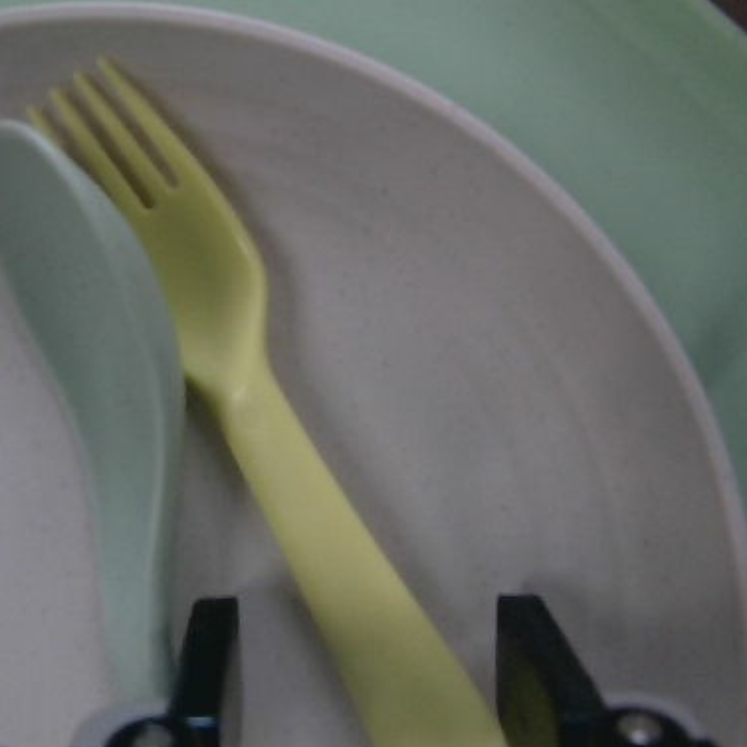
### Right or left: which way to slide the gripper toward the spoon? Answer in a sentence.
With respect to the fingers, the spoon is located on the left.

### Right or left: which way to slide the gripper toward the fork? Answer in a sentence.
With respect to the fingers, the fork is located on the right.

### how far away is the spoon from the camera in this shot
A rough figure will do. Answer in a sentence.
The distance between the lens and the spoon is 17 centimetres.

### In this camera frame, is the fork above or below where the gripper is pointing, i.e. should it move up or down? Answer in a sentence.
To point straight at the fork, the robot's hand shifts in its camera picture down.

